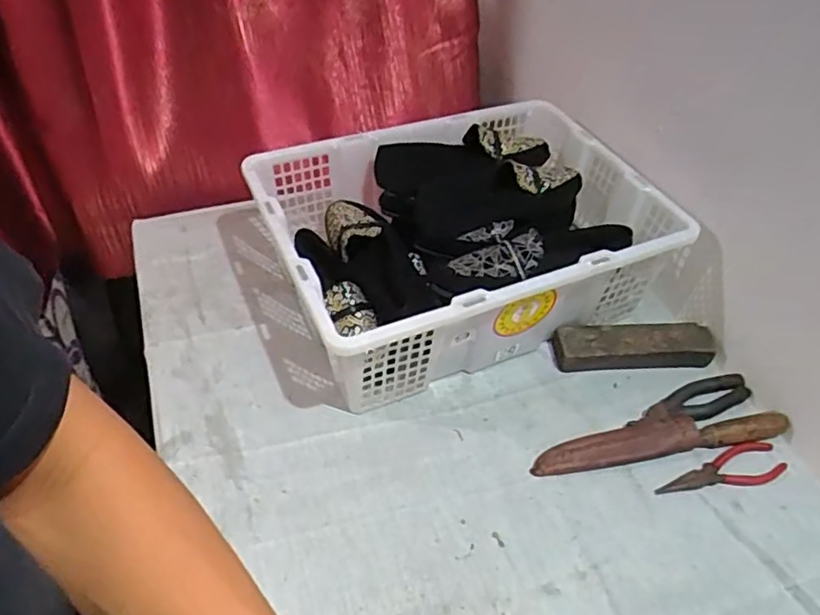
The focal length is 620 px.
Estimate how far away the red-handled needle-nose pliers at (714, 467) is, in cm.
69.6
